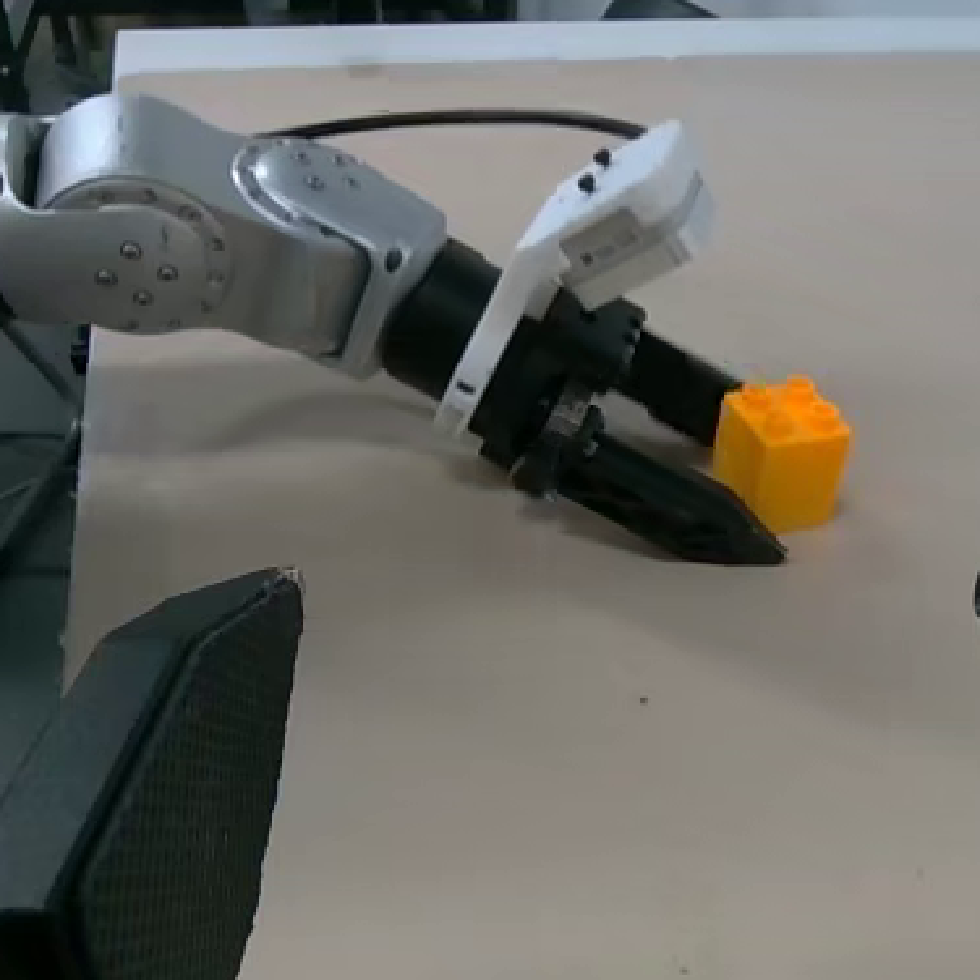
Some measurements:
**Question:** Compared with 0.06 meters, is the yellow-orange cube located at column 782, row 448 wider?
**Answer:** nope

**Question:** Move the yellow-orange cube located at column 782, row 448, not the camera: which way, horizontally, gets it centred in the image?
**Answer:** left

